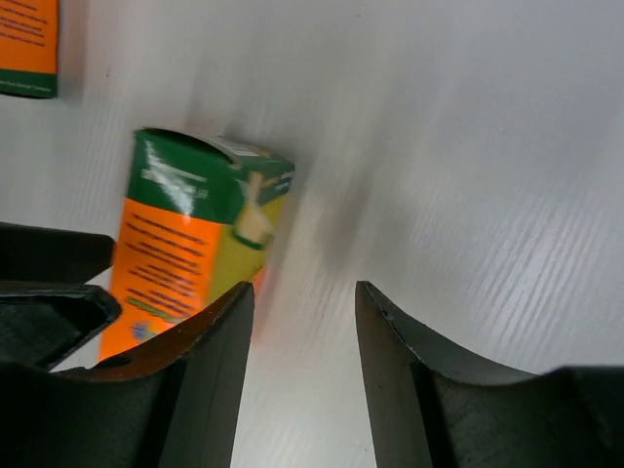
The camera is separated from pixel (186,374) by 7.0 cm.
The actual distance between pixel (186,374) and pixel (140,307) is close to 9.4 cm.
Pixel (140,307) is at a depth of 15.2 cm.
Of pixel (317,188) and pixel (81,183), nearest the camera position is pixel (317,188).
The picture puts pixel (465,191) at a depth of 17.7 cm.
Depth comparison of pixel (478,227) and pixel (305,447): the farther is pixel (305,447).
